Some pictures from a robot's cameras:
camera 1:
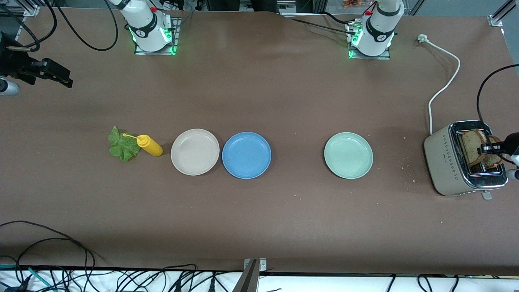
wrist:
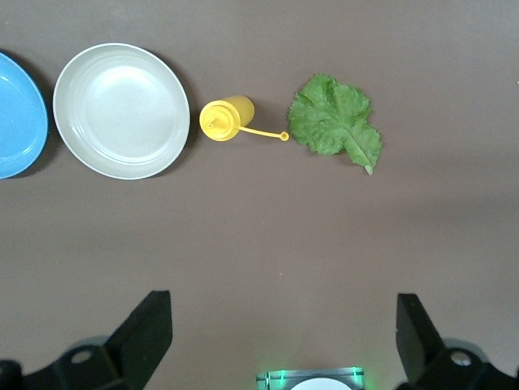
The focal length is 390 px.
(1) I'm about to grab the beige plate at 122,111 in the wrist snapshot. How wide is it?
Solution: 19.7 cm
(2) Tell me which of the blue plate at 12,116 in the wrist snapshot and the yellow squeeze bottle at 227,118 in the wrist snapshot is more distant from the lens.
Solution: The blue plate
